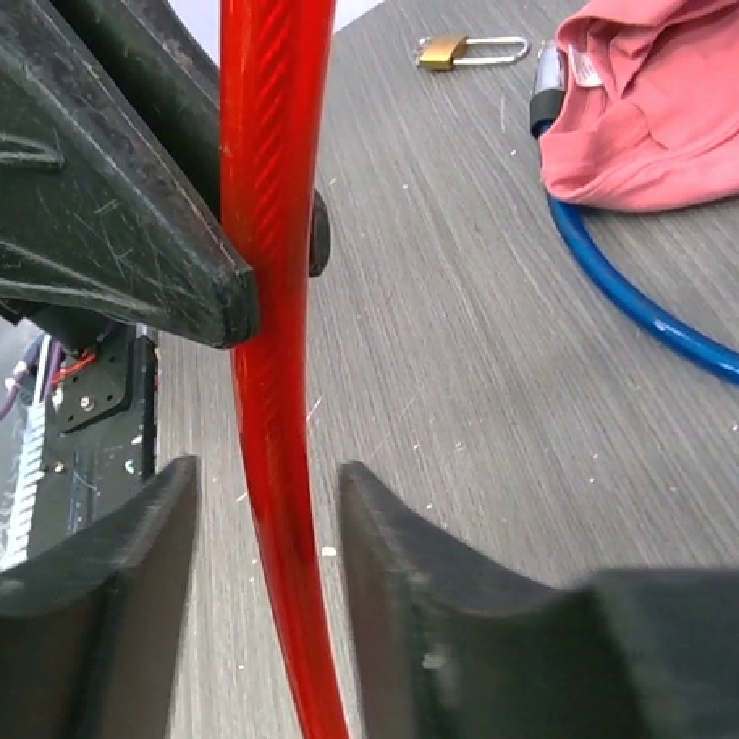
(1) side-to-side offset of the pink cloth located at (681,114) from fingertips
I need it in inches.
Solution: It's 8.7 in right.
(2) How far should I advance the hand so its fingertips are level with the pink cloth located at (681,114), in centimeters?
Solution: About 25.0 cm along the axis.
